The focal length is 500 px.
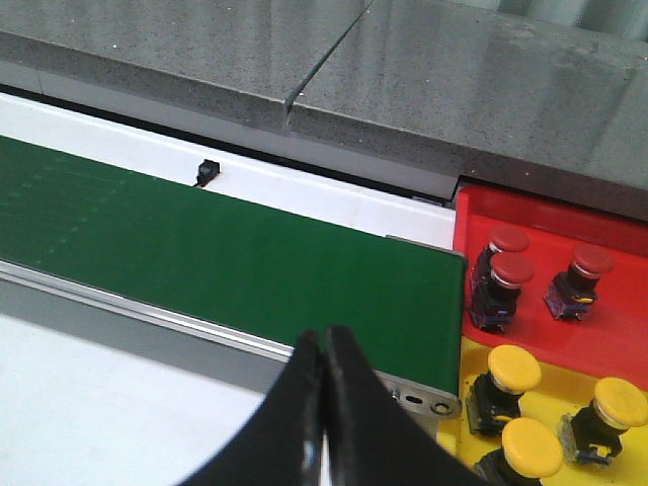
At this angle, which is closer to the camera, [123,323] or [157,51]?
[123,323]

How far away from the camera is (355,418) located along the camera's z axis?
0.250 ft

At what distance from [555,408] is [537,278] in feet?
0.53

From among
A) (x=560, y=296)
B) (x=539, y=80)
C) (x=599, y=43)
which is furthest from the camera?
(x=599, y=43)

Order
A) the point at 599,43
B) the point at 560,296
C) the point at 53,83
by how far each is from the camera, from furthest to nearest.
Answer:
the point at 599,43, the point at 53,83, the point at 560,296

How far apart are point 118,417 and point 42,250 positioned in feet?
0.48

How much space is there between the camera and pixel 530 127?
24.83 inches

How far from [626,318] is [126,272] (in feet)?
1.60

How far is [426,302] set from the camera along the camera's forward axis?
413 millimetres

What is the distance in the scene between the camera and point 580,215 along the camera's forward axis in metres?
0.59

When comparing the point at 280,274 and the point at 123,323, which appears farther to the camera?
the point at 123,323

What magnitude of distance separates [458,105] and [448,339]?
375mm

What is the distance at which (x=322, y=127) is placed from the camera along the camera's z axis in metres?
0.61

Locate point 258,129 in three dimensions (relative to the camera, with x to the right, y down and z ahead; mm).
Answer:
(-80, -131, 639)

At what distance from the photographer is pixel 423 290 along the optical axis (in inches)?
16.67

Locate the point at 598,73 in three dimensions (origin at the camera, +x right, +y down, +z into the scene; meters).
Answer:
(0.456, -0.259, 0.825)

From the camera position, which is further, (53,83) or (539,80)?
(539,80)

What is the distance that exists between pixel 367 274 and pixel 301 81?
32.5cm

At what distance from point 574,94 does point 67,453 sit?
760 mm

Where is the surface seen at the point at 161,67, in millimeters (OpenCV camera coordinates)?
(-199, -205, 625)

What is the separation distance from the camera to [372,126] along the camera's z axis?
58.8cm

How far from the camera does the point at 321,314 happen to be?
39.1 centimetres

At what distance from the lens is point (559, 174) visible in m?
0.56
